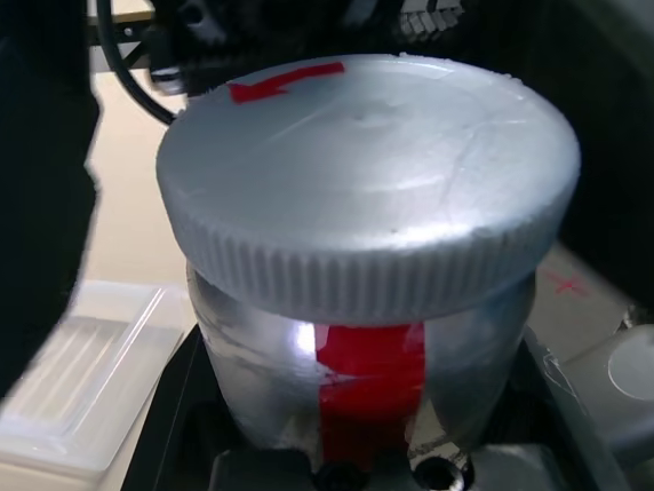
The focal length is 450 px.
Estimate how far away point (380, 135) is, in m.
0.062
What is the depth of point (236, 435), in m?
0.085
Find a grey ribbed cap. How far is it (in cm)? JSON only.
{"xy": [355, 189], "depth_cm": 5.4}
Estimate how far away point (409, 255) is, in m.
0.048
